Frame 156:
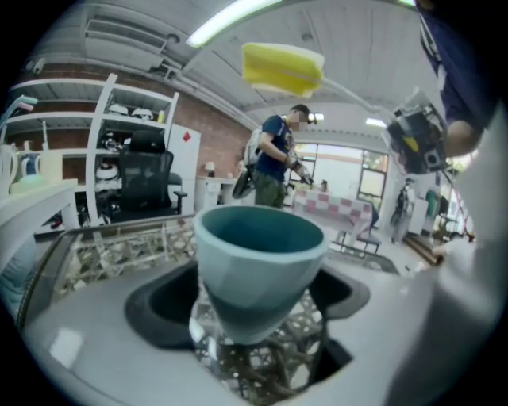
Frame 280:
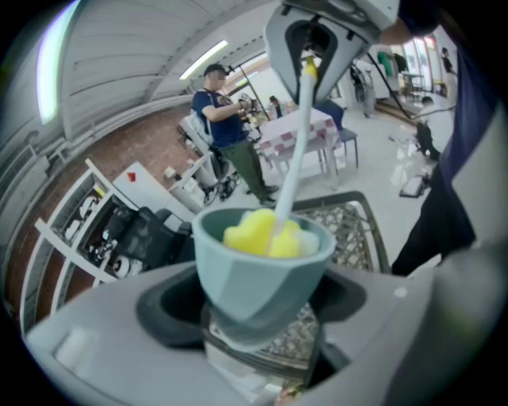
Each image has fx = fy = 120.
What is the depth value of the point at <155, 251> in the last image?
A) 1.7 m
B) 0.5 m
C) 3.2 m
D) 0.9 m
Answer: D
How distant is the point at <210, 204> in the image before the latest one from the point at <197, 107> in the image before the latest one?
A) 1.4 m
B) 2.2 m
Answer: B
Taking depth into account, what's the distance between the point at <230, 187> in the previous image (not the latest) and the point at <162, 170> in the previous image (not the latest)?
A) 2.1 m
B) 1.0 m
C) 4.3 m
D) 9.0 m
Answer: A
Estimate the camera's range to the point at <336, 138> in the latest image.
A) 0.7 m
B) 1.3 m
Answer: A
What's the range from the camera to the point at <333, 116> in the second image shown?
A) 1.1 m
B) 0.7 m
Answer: A
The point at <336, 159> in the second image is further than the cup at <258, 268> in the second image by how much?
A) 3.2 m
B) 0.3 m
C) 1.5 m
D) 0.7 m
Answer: C
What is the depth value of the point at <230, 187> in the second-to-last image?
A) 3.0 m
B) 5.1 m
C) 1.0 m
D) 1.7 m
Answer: A
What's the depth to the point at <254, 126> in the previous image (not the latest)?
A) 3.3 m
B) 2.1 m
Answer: A
